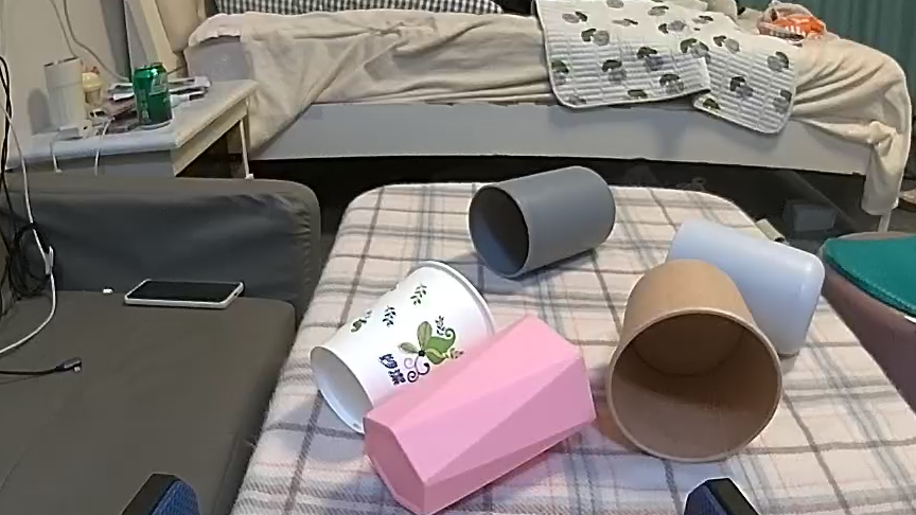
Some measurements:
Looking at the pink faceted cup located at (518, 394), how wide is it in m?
0.055

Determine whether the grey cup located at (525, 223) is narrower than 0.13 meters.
yes

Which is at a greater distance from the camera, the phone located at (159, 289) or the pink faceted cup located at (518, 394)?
phone

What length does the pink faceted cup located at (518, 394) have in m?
0.105

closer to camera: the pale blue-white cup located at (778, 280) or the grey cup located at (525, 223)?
pale blue-white cup

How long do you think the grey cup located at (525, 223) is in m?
0.116

